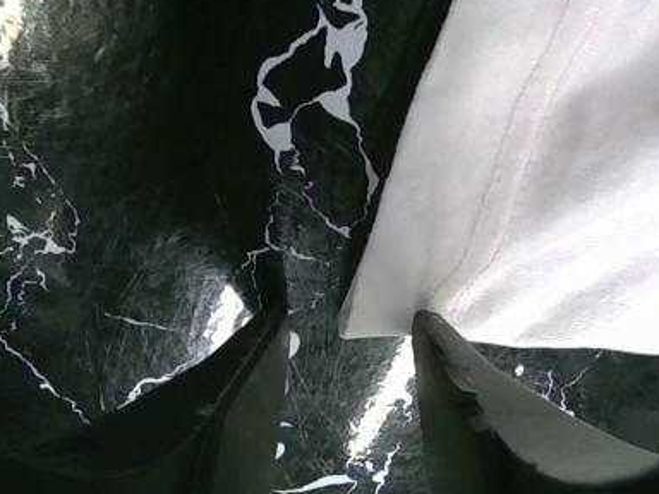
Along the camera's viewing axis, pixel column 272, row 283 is 14.5 centimetres out.
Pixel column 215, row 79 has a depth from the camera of 11.4 centimetres.
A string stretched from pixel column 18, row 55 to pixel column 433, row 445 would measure 9.6 centimetres.
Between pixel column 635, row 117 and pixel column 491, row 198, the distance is 3.2 centimetres.
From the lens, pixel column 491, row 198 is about 13.6 centimetres away.
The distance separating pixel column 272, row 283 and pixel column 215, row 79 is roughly 4.8 centimetres.
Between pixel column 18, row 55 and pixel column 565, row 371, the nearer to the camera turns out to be pixel column 18, row 55.
